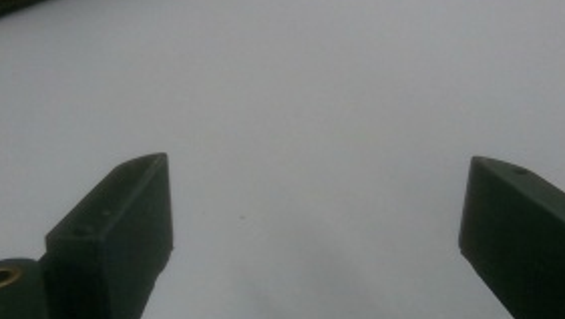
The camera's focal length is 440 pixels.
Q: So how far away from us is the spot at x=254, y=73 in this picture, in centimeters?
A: 27.9 centimeters.
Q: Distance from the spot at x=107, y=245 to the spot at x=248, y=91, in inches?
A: 8.2 inches.
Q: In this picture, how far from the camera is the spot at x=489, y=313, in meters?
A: 0.186 meters.
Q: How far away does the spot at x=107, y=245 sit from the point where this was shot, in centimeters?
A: 6.9 centimeters.
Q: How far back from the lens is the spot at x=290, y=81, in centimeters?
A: 27.4 centimeters.
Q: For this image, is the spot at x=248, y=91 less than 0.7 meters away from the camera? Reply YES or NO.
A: YES.
